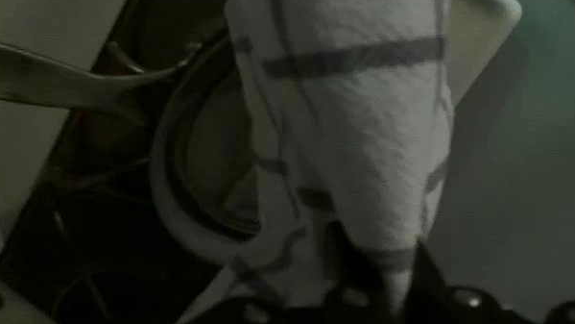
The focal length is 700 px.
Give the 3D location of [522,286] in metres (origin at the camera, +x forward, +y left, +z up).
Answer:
(0.579, -0.189, -0.101)

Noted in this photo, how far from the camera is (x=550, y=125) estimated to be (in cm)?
58.8

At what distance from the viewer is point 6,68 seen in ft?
1.443

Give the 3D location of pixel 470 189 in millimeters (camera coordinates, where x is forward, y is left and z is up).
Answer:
(635, -161, -25)

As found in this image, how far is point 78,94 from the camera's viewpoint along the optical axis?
47.0 cm

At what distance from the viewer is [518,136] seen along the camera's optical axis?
1.990ft

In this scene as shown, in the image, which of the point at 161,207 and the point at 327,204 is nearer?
the point at 327,204

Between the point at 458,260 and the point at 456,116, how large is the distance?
0.131m

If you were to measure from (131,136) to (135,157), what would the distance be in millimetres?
19

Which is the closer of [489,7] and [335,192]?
[335,192]

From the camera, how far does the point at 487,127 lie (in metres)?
0.631

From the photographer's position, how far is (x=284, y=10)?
140 mm

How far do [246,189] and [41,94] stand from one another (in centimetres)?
15.2

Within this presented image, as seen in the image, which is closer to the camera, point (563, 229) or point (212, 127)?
point (212, 127)

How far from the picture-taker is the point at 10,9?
42.1 centimetres

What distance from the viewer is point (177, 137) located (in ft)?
1.470

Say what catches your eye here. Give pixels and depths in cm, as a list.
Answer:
- pan (187, 224): 47.8 cm

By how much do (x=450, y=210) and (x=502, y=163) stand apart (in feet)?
0.215
